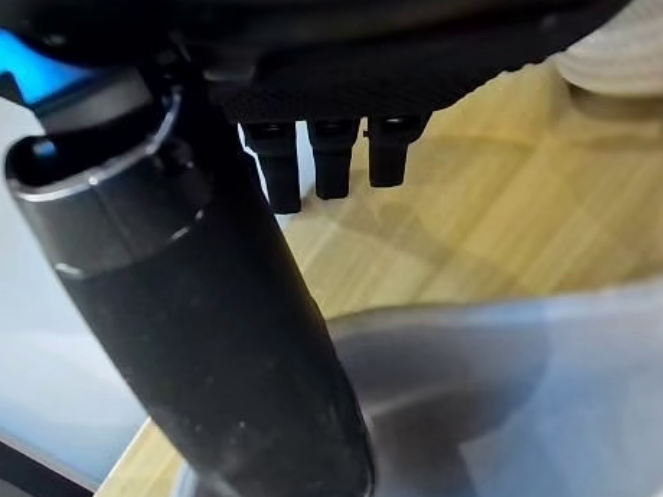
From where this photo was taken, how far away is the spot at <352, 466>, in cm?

9.2 centimetres

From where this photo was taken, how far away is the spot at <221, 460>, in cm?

7.7 centimetres

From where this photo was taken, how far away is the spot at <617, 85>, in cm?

15.9 centimetres

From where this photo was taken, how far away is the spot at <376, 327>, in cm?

14.4 centimetres

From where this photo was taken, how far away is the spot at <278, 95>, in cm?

6.6 centimetres

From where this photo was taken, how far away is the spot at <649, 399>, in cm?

12.9 centimetres

